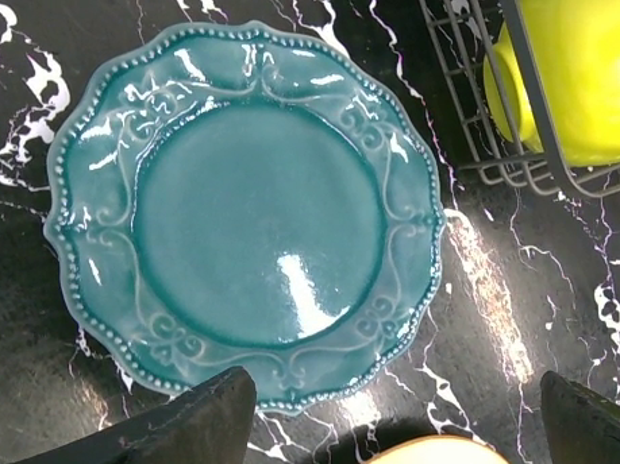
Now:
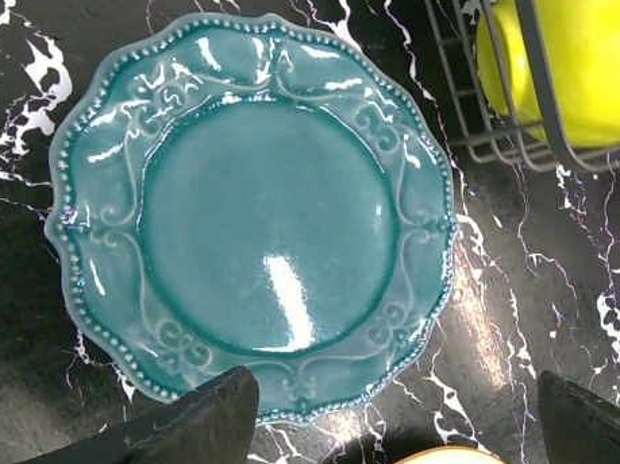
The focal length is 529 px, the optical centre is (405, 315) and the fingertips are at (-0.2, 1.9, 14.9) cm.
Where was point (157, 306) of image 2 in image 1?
[150, 301]
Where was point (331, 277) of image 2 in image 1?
[320, 271]
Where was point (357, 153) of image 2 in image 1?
[343, 151]
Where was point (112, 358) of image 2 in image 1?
[109, 349]
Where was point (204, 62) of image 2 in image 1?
[191, 70]
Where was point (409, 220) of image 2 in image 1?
[396, 215]
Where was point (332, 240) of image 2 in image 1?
[321, 236]
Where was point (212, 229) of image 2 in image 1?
[203, 228]
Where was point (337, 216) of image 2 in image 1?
[324, 213]
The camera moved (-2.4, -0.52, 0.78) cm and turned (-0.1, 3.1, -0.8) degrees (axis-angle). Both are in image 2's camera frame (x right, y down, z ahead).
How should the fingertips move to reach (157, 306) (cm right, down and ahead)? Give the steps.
Match in image 1: (150, 301)
Lens distortion: small
With the camera's turn undone = (150, 301) rotated by (0.1, -3.1, 0.8) degrees = (114, 296)
Parallax in x = 114 - 157 = -43 px
Pixels from centre = 114 - 405 = -291 px
Depth = (focal length * move right - pixels from centre * move ahead) / parallax = (529 * (-2.4) - (-291) * 0.78) / (-43) = (-1269.6 - (-226.98)) / (-43) = -1042.62 / (-43) = 24.2 cm
Right of the camera ≈ -11.5 cm
Down from the camera ≈ -0.4 cm
From the fingertips = (right, down, depth) - fingertips = (-11.5, -0.4, 24.2) - (-0.2, 1.9, 14.9) = (-11.3, -2.3, 9.3) cm
Between the fingers? no
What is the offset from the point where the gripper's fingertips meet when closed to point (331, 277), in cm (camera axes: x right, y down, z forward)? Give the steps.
Match in image 1: (320, 271)
Lens distortion: small
With the camera's turn undone = (320, 271) rotated by (0.1, -3.1, 0.8) degrees = (291, 268)
Parallax in x = 291 - 331 = -40 px
Pixels from centre = 291 - 405 = -114 px
Depth = (focal length * move right - pixels from centre * move ahead) / parallax = (529 * (-2.4) - (-114) * 0.78) / (-40) = (-1269.6 - (-88.92)) / (-40) = -1180.68 / (-40) = 29.5 cm
Right of the camera = (x - centre x) * depth / focal length = (331 - 405) * 29.5 / 529 = -4.1 cm
Down from the camera = (y - centre y) * depth / focal length = (277 - 315) * 29.5 / 529 = -2.1 cm
From the fingertips = (right, down, depth) - fingertips = (-4.1, -2.1, 29.5) - (-0.2, 1.9, 14.9) = (-3.9, -4.0, 14.6) cm
Between the fingers? no
